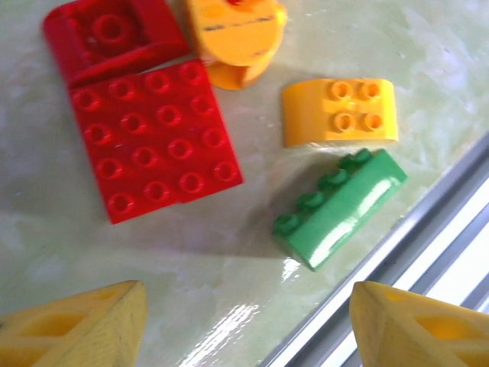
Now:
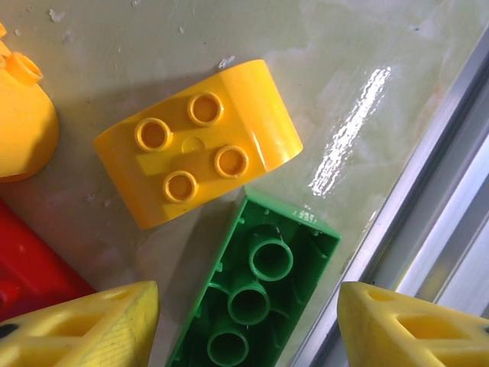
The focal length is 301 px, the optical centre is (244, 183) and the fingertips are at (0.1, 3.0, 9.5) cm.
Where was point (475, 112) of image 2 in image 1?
[484, 164]
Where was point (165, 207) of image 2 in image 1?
[326, 132]
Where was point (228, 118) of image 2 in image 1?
[378, 102]
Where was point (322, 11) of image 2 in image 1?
[421, 76]
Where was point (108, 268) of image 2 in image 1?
[252, 166]
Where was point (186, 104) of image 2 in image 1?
[360, 85]
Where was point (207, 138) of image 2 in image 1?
[363, 106]
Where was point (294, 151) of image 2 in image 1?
[396, 137]
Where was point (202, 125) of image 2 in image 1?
[367, 98]
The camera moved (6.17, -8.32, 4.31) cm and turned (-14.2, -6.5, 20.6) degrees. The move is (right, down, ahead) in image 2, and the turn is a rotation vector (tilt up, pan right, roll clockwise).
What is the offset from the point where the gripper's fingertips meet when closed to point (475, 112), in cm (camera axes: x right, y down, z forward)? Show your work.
Same point in image 1: (484, 164)
Lens distortion: small
Without the rotation = (484, 164) rotated by (14.2, 6.5, -20.6) degrees = (529, -29)
Disparity in y = -29 - 112 = -141 px
Pixels from centre = -29 - 183 = -212 px
Depth = (focal length * move down - pixels from centre * move ahead) / disparity = (301 * (-8.32) - (-212) * 4.31) / (-141) = (-2504.32 - (-913.72)) / (-141) = -1590.6 / (-141) = 11.3 cm
Right of the camera = (x - centre x) * depth / focal length = (475 - 244) * 11.3 / 301 = 8.7 cm
Down from the camera = (y - centre y) * depth / focal length = (112 - 183) * 11.3 / 301 = -2.7 cm
Offset = (right, down, depth) - fingertips = (8.7, -2.7, 11.3) - (0.1, 3.0, 9.5) = (8.6, -5.7, 1.8) cm
If I closed now, would that point be between the fingertips? no
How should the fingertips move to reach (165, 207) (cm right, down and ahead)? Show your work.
Same point in image 1: (326, 132)
Lens distortion: small
Without the rotation = (326, 132) rotated by (14.2, 6.5, -20.6) degrees = (332, 11)
Disparity in y = 11 - 207 = -196 px
Pixels from centre = 11 - 183 = -172 px
Depth = (focal length * move down - pixels from centre * move ahead) / disparity = (301 * (-8.32) - (-172) * 4.31) / (-196) = (-2504.32 - (-741.32)) / (-196) = -1763 / (-196) = 9.0 cm
Right of the camera = (x - centre x) * depth / focal length = (165 - 244) * 9.0 / 301 = -2.4 cm
Down from the camera = (y - centre y) * depth / focal length = (207 - 183) * 9.0 / 301 = 0.7 cm
Offset = (right, down, depth) - fingertips = (-2.4, 0.7, 9.0) - (0.1, 3.0, 9.5) = (-2.5, -2.3, -0.5) cm
If I closed now, would that point be between the fingertips? no
